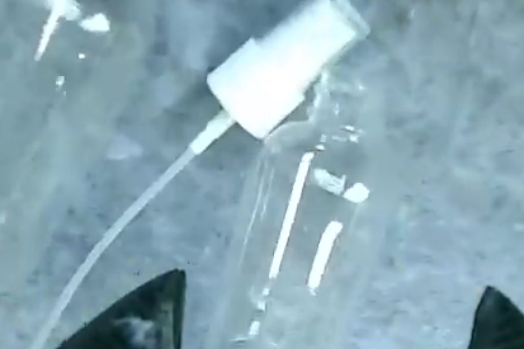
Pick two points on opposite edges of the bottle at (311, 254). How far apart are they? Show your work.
Physical size ≈ 4.9 cm
Opposite edges: (236, 228), (369, 274)
Size in pixels = √((369 − 236)² + (274 − 228)²) = 141 px
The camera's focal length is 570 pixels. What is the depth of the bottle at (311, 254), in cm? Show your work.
Distance from the camera = focal length × physical size ÷ size in pixels = 570 × 4.9 ÷ 141 = 19.8 cm
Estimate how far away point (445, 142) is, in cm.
17.2
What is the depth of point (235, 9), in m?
0.157
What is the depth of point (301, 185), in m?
0.181
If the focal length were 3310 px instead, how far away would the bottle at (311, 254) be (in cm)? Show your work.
Distance from the camera = focal length × physical size ÷ size in pixels = 3310 × 4.9 ÷ 141 = 115.0 cm
